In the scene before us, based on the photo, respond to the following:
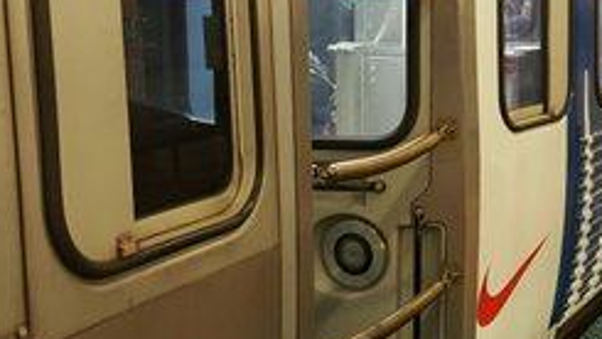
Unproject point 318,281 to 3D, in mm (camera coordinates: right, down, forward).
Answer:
(57, 343, 3196)

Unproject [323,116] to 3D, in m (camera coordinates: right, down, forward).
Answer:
(0.07, -0.16, 3.12)

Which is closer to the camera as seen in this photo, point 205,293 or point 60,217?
point 60,217

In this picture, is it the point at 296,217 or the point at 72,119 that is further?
the point at 296,217

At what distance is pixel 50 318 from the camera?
1.54 meters

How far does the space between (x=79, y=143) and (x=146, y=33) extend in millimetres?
281

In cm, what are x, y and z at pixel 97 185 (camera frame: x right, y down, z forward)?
(-30, 2, 162)

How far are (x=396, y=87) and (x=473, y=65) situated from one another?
0.80 ft

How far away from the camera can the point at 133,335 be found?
5.58 ft

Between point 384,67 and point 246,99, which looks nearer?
point 246,99

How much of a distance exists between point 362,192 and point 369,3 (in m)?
0.56

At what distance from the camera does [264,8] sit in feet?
6.54

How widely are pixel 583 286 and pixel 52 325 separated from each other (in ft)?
10.1

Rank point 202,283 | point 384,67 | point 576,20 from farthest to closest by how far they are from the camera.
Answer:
point 576,20
point 384,67
point 202,283

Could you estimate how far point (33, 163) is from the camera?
1.49 m

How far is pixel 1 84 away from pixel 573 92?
2.64 meters

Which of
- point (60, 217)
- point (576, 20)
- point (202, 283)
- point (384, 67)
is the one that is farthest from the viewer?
point (576, 20)

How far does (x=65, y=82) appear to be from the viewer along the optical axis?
154 centimetres

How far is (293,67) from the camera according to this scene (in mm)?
2085

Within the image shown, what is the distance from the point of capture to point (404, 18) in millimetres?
2974

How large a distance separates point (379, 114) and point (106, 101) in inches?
59.6

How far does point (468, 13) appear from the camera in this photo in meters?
2.86

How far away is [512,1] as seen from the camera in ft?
11.0
